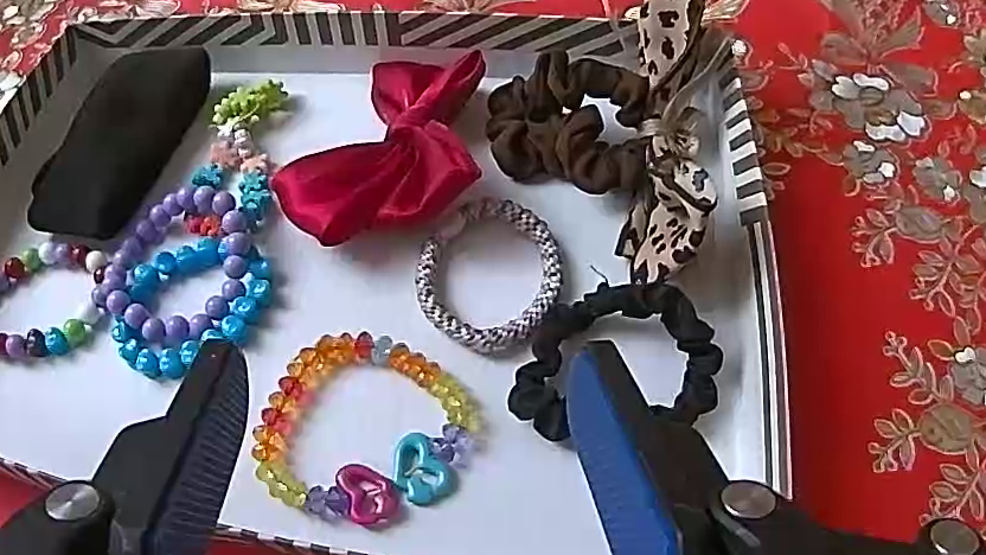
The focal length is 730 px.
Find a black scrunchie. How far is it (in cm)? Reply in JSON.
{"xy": [538, 400], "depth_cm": 22.1}
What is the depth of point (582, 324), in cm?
24.3
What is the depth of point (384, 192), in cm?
27.3
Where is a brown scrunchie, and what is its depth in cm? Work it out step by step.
Pixel: (544, 127)
Opposite edges: (566, 180), (568, 54)
Span in the image = sqrt((568 - 566)**2 + (180 - 54)**2) = 126 px
True span ~ 4.9 cm
Distance = focal length * true span / span in the image = 730 * 4.9 / 126 = 28.4 cm
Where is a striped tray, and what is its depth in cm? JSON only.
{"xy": [518, 517], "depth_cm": 20.7}
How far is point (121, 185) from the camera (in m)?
0.30
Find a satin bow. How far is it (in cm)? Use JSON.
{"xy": [392, 180], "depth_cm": 27.6}
